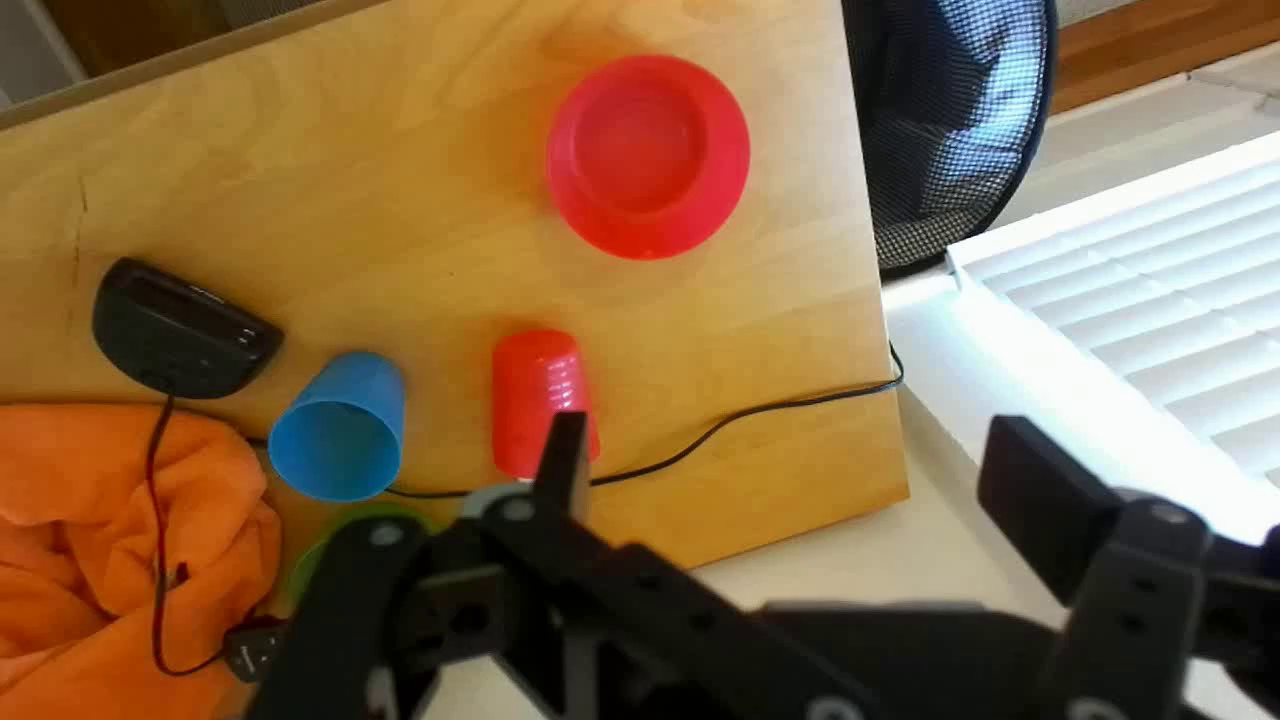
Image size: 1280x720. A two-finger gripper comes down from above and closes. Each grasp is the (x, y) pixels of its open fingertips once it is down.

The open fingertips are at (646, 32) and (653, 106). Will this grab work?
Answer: Yes

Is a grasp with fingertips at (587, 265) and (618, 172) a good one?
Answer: Yes

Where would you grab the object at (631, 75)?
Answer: [[687, 128], [745, 94]]

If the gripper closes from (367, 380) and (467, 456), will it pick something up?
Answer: No

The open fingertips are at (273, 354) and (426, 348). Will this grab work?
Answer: No

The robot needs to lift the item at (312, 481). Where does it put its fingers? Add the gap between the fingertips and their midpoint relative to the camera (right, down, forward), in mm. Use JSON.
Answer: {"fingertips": [[273, 404], [415, 449]], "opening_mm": 90, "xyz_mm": [-190, 41, 469]}

